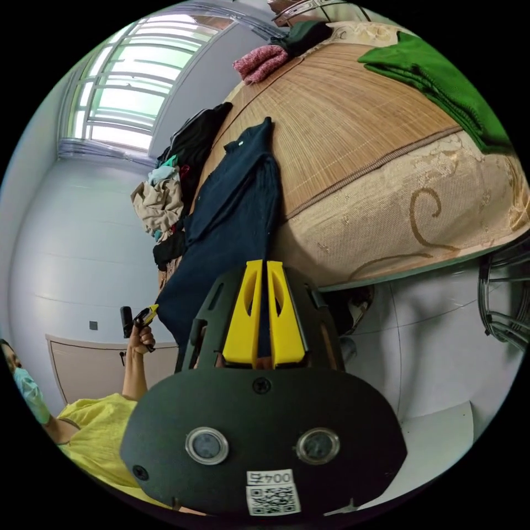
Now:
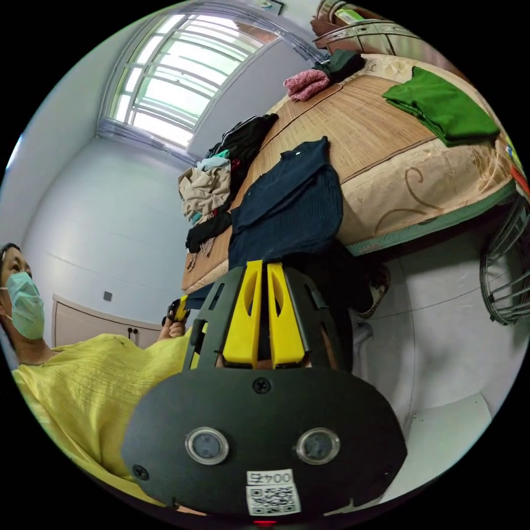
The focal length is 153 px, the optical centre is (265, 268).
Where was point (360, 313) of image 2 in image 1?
[341, 334]
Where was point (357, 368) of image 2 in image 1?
hidden
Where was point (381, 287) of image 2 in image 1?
[363, 304]
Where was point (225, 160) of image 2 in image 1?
[172, 169]
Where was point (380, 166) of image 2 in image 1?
[365, 182]
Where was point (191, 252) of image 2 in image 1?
[161, 270]
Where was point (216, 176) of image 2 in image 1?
[165, 190]
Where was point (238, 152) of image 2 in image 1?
[187, 156]
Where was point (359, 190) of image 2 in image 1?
[321, 231]
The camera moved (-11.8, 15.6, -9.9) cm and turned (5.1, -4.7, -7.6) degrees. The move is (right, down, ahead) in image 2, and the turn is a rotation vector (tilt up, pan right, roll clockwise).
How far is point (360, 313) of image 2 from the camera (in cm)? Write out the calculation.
Match in image 1: (341, 334)
Lens distortion: too large to triangulate
Depth by eye ≈ 60.0 cm
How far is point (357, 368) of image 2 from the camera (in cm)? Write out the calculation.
Match in image 1: hidden, so can't triangulate
Depth by eye ≈ 46.1 cm
